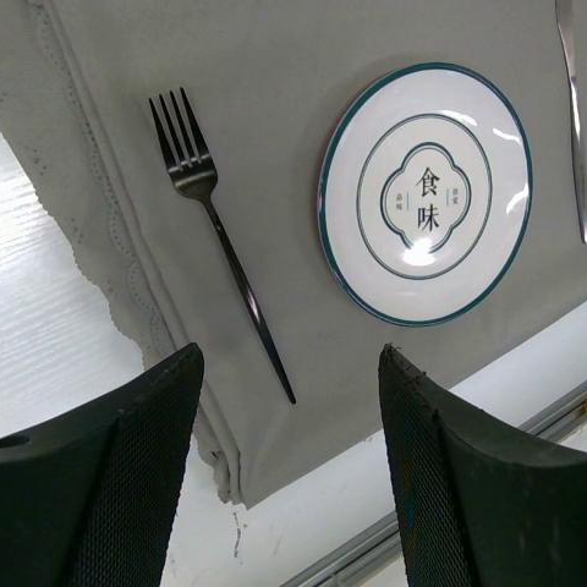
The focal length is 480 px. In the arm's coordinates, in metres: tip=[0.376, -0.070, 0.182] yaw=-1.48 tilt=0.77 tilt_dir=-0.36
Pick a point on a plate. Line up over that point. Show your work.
Plate: at (424, 195)
Going straight down, the gripper lands at: (197, 276)
Gap right in the picture ≈ 0.164 m
Gap up in the picture ≈ 0.049 m
Picture right, in the arm's axes = (cos(yaw), sin(yaw)) = (cos(-1.48), sin(-1.48)) = (0.091, -0.996)
Picture up, in the arm's axes = (-sin(yaw), cos(yaw)) = (0.996, 0.091)
Move = gap right × picture right + gap up × picture up = 0.164 × (0.091, -0.996) + 0.049 × (0.996, 0.091) = (0.064, -0.159) m
Goal = tip + move = (0.376, -0.070) + (0.064, -0.159) = (0.440, -0.229) m
Length of the move = √(0.064² + (-0.159)²) = 0.171 m
Lined up before the move (within 0.02 m)? 0.171 ≥ 0.02, so no
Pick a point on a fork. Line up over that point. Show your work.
Fork: at (191, 170)
Going straight down, the gripper lands at: (197, 276)
Gap right in the picture ≈ -0.001 m
Gap up in the picture ≈ 0.061 m
Picture right, in the arm's axes = (cos(yaw), sin(yaw)) = (cos(-1.48), sin(-1.48)) = (0.091, -0.996)
Picture up, in the arm's axes = (-sin(yaw), cos(yaw)) = (0.996, 0.091)
Move = gap right × picture right + gap up × picture up = -0.001 × (0.091, -0.996) + 0.061 × (0.996, 0.091) = (0.061, 0.007) m
Goal = tip + move = (0.376, -0.070) + (0.061, 0.007) = (0.437, -0.063) m
Length of the move = √(0.061² + 0.007²) = 0.061 m
Lined up before the move (within 0.02 m)? 0.061 ≥ 0.02, so no
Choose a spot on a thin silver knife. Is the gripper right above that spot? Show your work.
Thin silver knife: at (571, 66)
Going straight down, the gripper lands at: (197, 276)
Gap right in the picture ≈ 0.298 m
Gap up in the picture ≈ 0.152 m
Picture right, in the arm's axes = (cos(yaw), sin(yaw)) = (cos(-1.48), sin(-1.48)) = (0.091, -0.996)
Picture up, in the arm's axes = (-sin(yaw), cos(yaw)) = (0.996, 0.091)
Move = gap right × picture right + gap up × picture up = 0.298 × (0.091, -0.996) + 0.152 × (0.996, 0.091) = (0.179, -0.283) m
Goal = tip + move = (0.376, -0.070) + (0.179, -0.283) = (0.555, -0.353) m
Length of the move = √(0.179² + (-0.283)²) = 0.335 m
Lined up (within 0.02 m)? 0.335 ≥ 0.02, so no
